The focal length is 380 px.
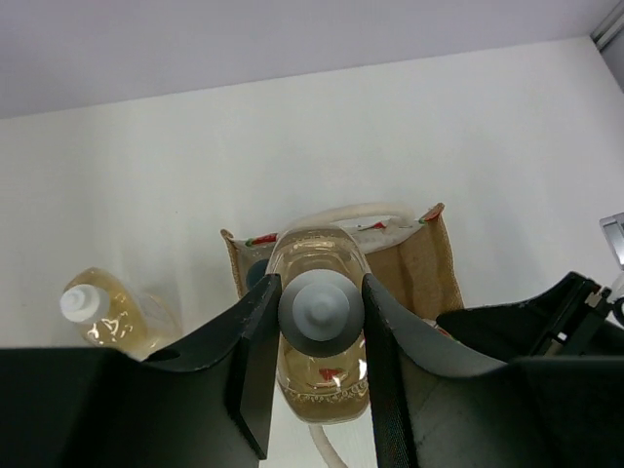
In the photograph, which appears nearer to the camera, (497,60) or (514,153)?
(514,153)

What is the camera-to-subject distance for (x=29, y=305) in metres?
0.470

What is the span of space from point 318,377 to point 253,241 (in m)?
0.212

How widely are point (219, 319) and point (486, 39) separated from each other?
2.309 feet

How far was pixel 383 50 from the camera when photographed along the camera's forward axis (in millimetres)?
599

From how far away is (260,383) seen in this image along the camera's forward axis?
0.098 m

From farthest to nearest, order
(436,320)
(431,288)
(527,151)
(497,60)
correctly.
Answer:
(497,60), (527,151), (431,288), (436,320)

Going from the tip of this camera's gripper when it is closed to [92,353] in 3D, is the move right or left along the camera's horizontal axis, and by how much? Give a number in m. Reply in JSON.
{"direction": "left", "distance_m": 0.022}

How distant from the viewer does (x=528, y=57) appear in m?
0.653

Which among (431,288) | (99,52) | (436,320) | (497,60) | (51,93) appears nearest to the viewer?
(436,320)

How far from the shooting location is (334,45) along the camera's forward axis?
568 millimetres

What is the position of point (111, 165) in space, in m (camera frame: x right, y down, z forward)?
(-0.293, -0.099, 0.539)

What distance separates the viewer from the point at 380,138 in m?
0.579

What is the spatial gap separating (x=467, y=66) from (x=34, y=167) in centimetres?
68.7

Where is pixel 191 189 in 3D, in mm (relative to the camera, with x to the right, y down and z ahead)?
(-176, -63, 533)

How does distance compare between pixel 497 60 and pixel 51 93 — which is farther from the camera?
pixel 497 60

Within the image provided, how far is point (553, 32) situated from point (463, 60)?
170mm

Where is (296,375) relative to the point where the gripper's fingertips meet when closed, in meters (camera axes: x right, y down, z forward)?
(-0.009, 0.039, 0.007)

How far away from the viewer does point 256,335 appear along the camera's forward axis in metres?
0.093

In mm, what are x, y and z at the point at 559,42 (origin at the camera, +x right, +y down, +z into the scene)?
(430, -341, 668)

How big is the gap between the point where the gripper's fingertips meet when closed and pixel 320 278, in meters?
0.018

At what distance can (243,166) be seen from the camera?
55.0 centimetres

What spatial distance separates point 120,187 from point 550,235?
0.613 metres

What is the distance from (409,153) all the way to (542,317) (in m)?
0.337

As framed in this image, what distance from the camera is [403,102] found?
1.981 feet

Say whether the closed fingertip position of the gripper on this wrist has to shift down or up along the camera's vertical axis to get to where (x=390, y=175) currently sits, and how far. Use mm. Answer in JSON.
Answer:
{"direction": "up", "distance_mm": 107}

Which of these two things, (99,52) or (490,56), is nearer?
(99,52)
